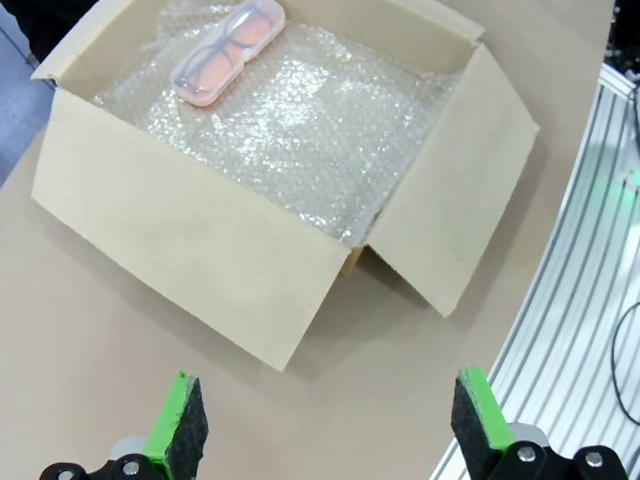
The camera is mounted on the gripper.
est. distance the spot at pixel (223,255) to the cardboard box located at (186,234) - 39 mm.
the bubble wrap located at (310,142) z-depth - 465 mm.
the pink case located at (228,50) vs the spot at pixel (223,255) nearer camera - The spot at pixel (223,255).
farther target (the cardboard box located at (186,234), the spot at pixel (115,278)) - The spot at pixel (115,278).
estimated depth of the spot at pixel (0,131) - 1539 mm.
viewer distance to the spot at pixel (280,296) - 364 mm.
